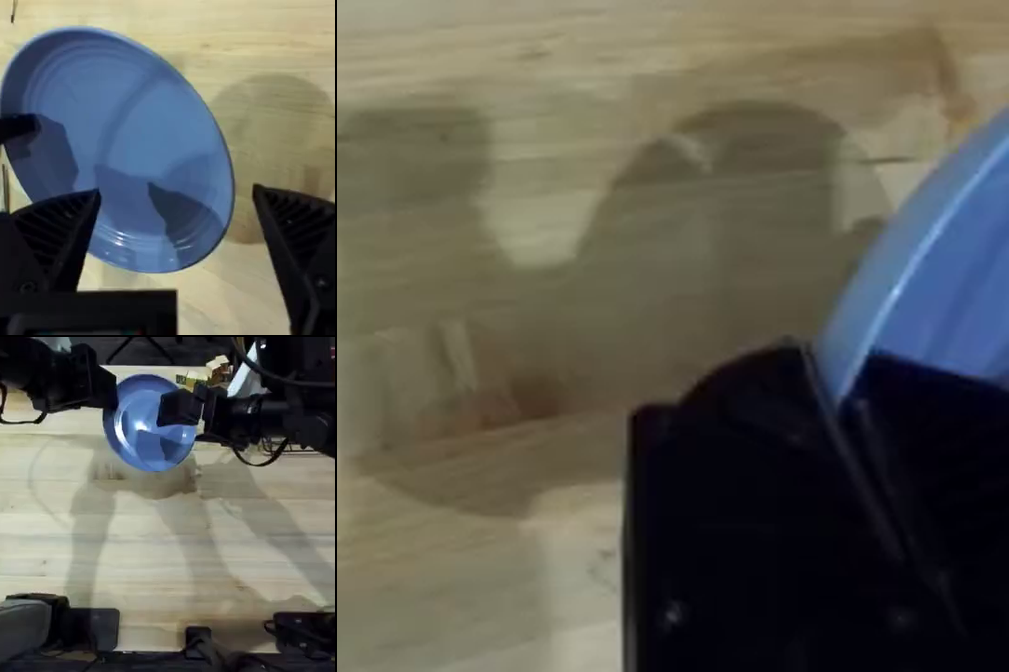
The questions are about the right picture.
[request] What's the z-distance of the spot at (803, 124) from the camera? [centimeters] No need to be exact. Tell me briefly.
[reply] Approximately 42cm.
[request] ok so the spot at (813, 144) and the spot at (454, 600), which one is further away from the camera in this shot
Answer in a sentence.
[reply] The spot at (813, 144) sits farther back.
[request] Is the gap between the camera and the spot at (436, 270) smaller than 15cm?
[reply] Nope.
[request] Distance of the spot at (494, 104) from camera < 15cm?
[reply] Nope.
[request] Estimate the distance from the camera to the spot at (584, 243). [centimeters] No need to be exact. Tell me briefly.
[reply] Roughly 38cm from the viewpoint.
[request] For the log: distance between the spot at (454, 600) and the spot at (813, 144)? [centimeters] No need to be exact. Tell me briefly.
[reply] Roughly 25cm in a straight line.
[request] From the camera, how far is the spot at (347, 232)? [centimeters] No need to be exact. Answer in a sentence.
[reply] That's 34cm.
